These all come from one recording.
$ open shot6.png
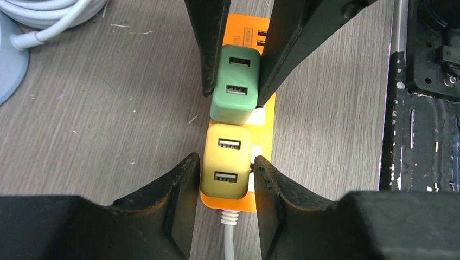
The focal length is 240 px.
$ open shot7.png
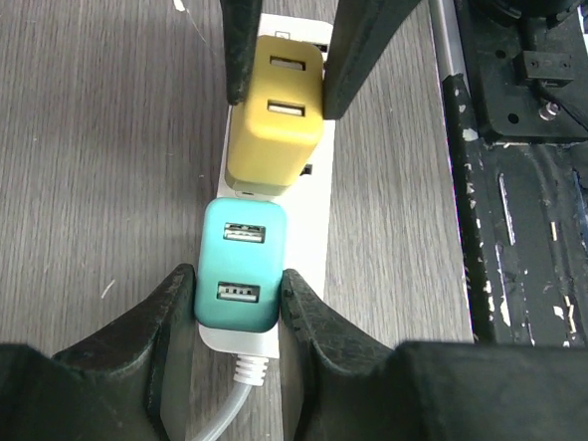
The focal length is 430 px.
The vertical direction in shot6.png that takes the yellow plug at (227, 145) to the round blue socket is up.
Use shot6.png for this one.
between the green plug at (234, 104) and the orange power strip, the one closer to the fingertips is the green plug.
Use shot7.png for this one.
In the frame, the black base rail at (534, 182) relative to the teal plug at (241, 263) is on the right.
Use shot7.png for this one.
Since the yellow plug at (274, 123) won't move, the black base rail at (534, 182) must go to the left in the image to meet it.
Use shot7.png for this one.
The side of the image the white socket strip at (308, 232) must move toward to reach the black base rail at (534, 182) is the right.
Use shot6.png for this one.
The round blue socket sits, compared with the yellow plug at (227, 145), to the left in the photo.
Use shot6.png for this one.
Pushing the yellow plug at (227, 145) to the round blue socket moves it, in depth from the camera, farther
